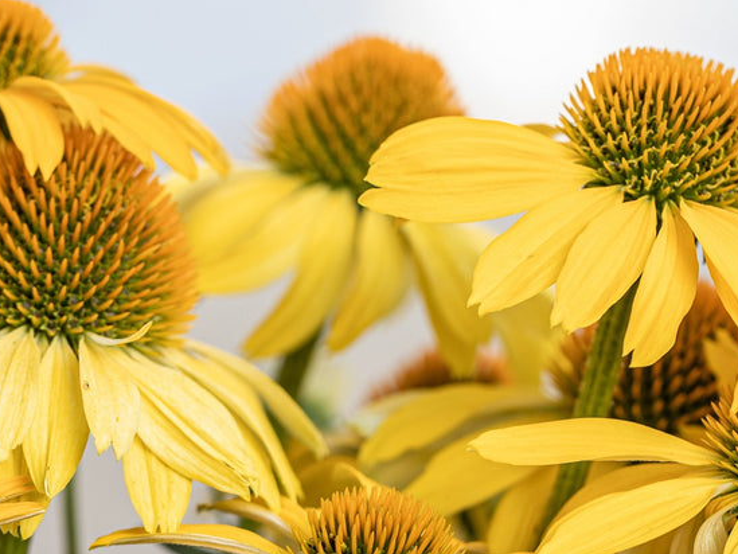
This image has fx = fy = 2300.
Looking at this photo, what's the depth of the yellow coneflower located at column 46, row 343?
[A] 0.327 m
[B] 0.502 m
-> A
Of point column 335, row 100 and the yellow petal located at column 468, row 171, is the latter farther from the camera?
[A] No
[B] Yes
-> A
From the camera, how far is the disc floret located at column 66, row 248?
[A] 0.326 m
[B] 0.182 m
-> A
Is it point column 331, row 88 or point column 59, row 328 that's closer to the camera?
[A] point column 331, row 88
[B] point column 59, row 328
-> B
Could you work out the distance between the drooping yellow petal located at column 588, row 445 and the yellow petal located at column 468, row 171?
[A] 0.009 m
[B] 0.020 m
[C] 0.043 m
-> C
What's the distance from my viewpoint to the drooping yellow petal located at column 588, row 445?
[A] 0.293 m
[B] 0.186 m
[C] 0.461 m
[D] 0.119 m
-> A
